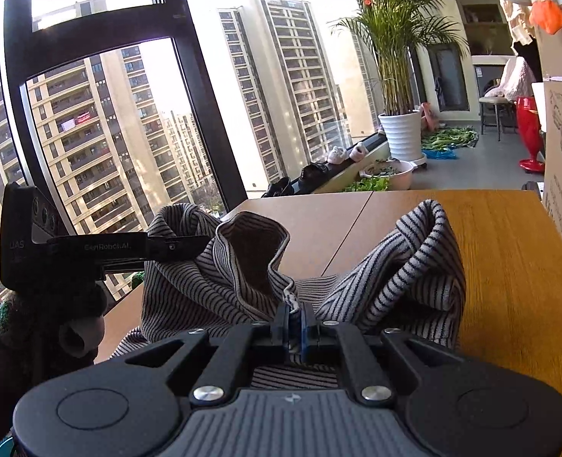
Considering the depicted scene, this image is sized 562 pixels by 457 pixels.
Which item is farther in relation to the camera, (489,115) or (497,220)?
(489,115)

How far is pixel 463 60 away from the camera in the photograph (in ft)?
8.518

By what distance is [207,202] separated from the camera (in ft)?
3.878

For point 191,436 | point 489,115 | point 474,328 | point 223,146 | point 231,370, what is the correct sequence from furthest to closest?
1. point 489,115
2. point 223,146
3. point 474,328
4. point 231,370
5. point 191,436

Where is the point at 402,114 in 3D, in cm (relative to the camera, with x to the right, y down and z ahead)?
(86.2, -83.0, 179.2)

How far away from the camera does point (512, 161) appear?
5.358ft

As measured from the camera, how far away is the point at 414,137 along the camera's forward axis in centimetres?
178.9

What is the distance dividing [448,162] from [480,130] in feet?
4.152

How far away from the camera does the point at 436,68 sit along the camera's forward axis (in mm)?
2908

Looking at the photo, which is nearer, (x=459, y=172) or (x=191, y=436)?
(x=191, y=436)

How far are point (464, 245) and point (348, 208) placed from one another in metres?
0.187

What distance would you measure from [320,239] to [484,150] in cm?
246.5

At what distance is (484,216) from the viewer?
284mm

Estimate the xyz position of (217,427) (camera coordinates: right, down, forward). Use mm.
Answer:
(-12, 37, 43)

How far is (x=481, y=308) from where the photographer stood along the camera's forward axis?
178 millimetres

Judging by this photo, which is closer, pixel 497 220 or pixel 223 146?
pixel 497 220

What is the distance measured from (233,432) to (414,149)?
2.114 metres

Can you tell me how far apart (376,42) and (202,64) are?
136.1cm

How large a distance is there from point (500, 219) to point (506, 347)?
0.632 feet

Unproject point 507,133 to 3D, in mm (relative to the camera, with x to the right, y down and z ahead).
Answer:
(2440, -1071, 2232)

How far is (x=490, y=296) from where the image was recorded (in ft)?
0.600

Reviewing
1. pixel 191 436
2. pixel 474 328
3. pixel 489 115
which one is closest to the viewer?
pixel 191 436

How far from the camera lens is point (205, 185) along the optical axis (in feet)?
3.844
